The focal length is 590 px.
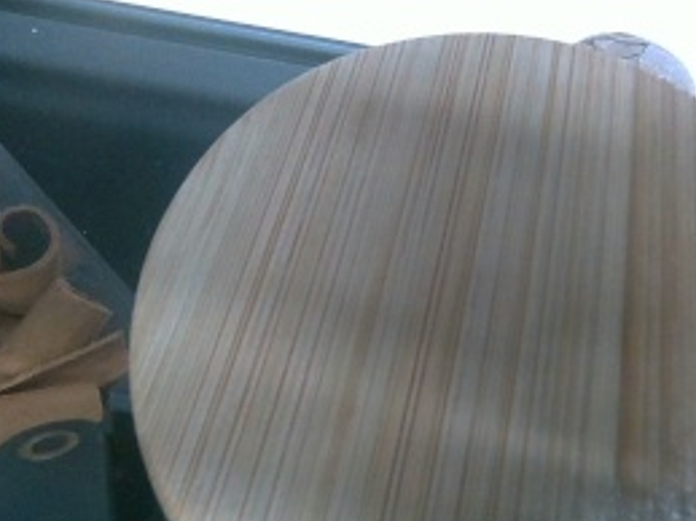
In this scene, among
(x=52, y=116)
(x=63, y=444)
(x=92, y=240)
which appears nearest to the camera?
(x=63, y=444)

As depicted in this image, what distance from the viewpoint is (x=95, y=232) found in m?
0.169

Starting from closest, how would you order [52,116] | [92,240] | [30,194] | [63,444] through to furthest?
[63,444]
[30,194]
[92,240]
[52,116]

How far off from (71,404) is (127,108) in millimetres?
105

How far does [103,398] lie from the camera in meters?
0.122

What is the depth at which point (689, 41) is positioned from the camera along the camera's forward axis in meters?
0.212

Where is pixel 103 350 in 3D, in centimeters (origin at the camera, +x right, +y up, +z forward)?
(-5.0, -1.9, 12.5)

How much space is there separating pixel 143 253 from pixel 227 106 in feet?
0.180

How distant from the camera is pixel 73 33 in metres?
0.205

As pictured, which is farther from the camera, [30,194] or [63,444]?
[30,194]

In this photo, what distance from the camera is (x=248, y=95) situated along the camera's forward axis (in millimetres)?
189

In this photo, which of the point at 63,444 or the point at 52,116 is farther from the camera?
the point at 52,116

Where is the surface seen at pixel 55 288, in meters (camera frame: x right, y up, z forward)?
(-0.055, -0.005, 0.117)

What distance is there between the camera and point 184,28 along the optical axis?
200mm

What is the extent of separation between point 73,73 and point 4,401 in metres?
0.124

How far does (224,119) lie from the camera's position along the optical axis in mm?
185

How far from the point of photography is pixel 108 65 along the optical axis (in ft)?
0.649

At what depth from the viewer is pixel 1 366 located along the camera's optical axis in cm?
11.1

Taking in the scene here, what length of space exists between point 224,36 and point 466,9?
0.304 feet

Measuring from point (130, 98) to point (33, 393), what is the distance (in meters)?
0.109

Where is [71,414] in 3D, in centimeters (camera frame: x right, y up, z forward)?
(-5.2, -2.9, 11.5)

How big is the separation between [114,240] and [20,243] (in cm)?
6.1
